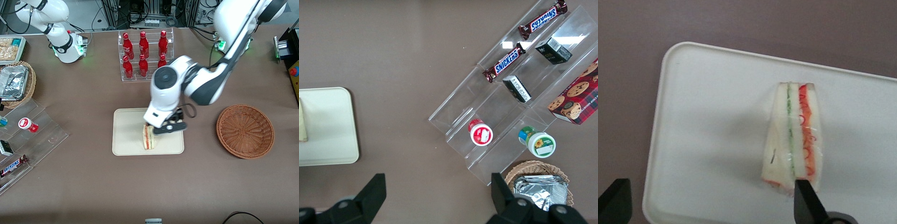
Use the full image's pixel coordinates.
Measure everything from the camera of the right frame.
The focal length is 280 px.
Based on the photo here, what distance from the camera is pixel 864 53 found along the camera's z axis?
14.93 inches

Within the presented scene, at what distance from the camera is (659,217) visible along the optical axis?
40.5 cm

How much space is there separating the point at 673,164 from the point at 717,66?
6.00 inches

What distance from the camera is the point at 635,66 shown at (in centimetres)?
37.3

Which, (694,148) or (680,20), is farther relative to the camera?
(694,148)

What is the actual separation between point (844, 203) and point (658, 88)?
1.011ft

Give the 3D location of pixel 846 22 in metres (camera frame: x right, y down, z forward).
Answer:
(0.133, -0.120, 0.372)

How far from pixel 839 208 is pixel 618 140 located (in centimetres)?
33.1

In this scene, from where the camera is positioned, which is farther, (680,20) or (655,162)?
(655,162)

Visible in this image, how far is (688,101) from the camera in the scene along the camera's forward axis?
38.2 cm

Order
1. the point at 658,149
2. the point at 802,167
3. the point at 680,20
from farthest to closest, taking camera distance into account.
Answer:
the point at 658,149 > the point at 680,20 > the point at 802,167

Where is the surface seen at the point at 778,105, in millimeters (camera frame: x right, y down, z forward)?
(39, -9, 365)

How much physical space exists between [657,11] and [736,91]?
15.2 centimetres

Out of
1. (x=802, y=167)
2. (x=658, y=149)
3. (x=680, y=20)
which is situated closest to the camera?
(x=802, y=167)

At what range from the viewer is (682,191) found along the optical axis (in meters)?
0.403

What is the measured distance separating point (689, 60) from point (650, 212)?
0.223 metres

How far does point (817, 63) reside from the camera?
1.246ft

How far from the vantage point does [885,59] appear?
1.252 feet

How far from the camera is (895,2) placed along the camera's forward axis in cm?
36.9

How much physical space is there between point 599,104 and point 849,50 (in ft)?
1.157

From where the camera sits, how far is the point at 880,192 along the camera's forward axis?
41.2cm

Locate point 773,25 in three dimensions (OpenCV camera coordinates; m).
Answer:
(0.035, -0.116, 0.370)

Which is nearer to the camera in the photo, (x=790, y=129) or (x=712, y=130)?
(x=790, y=129)
